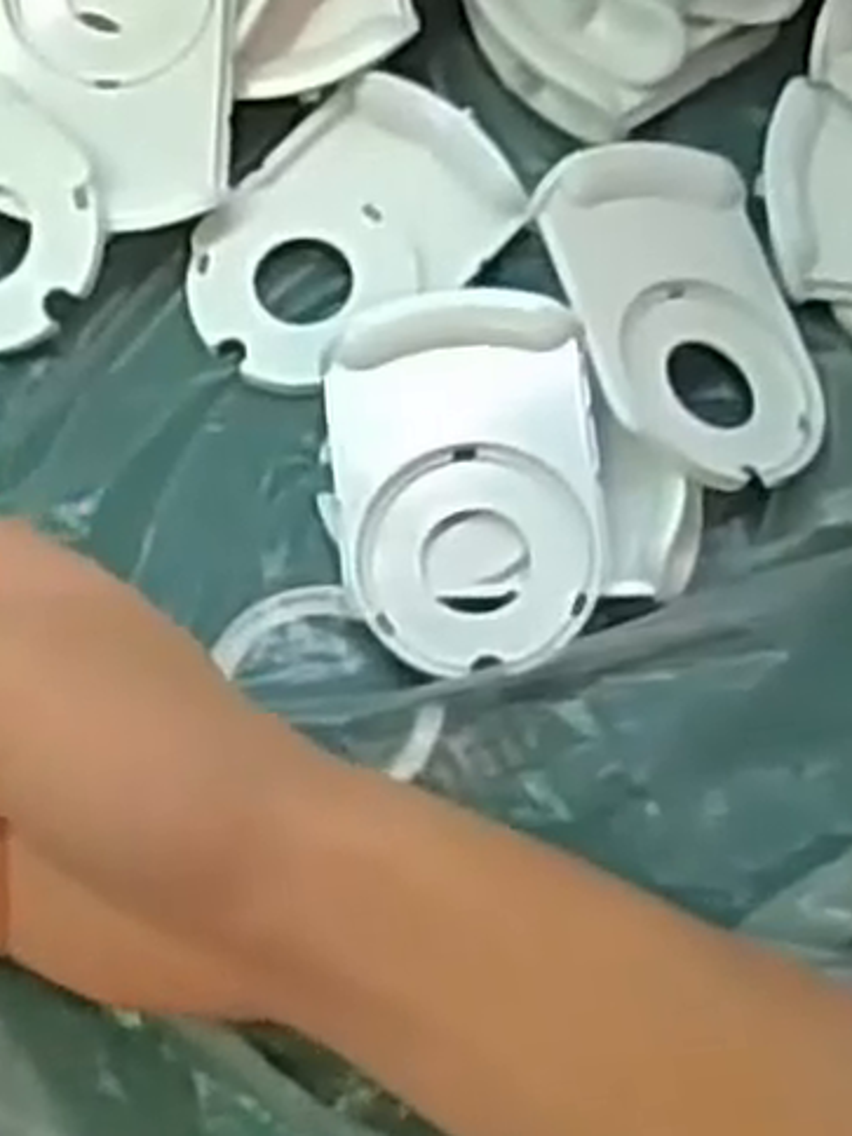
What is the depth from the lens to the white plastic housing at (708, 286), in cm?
41.5
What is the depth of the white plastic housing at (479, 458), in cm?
39.9
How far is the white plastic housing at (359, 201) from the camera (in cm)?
42.9
